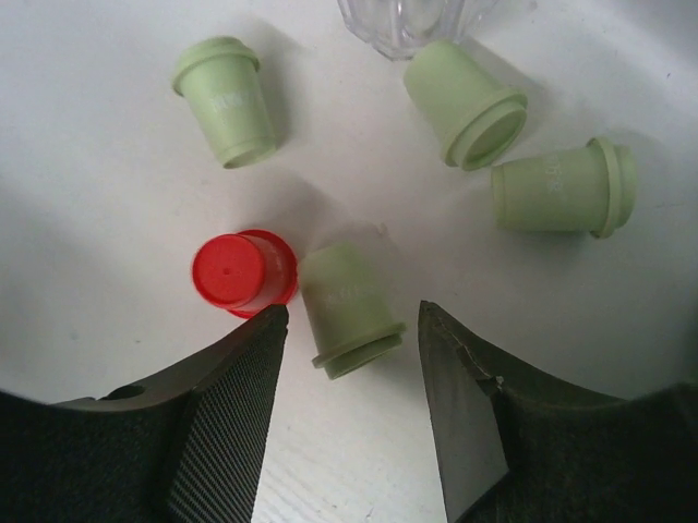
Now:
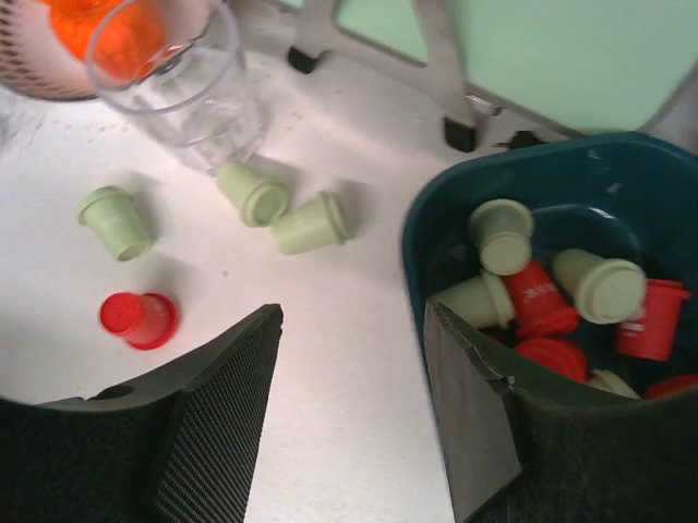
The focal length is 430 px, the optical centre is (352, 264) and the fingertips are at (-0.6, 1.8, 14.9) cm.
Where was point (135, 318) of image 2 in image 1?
[250, 286]
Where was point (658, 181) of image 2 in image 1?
out of view
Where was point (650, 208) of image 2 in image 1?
out of view
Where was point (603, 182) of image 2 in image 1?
out of view
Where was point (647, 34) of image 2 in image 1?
out of view
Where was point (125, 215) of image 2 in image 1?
[248, 95]
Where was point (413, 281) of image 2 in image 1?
out of view
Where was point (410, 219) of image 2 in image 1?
out of view
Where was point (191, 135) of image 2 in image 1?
out of view
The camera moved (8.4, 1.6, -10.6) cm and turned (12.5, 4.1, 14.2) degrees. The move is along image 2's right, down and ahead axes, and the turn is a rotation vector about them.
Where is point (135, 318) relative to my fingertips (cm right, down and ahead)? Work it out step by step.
Same point in image 1: (250, 286)
Lens distortion: small
Corrected for the turn = (250, 286) rotated by (-12.5, -4.1, -14.2) degrees = (233, 414)
Shift in x = 233 - 135 = 98 px
Pixels from centre = 233 - 352 = -119 px
Depth = (focal length * move right - pixels from centre * move ahead) / shift = (430 * 8.4 - (-119) * (-10.6)) / 98 = (3612 - 1261.4) / 98 = 2350.6 / 98 = 24.0 cm
Right of the camera = (x - centre x) * depth / focal length = (135 - 352) * 24.0 / 430 = -12.1 cm
Down from the camera = (y - centre y) * depth / focal length = (318 - 264) * 24.0 / 430 = 3.0 cm
From the fingertips = (right, down, depth) - fingertips = (-12.1, 3.0, 24.0) - (-0.6, 1.8, 14.9) = (-11.5, 1.2, 9.1) cm
Would closing now pinch that exact spot? no
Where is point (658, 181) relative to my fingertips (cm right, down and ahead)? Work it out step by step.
Same point in image 1: out of view, so can't triangulate
Depth: about 22.8 cm
Right of the camera: about 16.5 cm
Down from the camera: about -4.5 cm
From the fingertips = (right, down, depth) - fingertips = (16.5, -4.5, 22.8) - (-0.6, 1.8, 14.9) = (17.1, -6.3, 7.9) cm
Would closing now pinch that exact spot? no
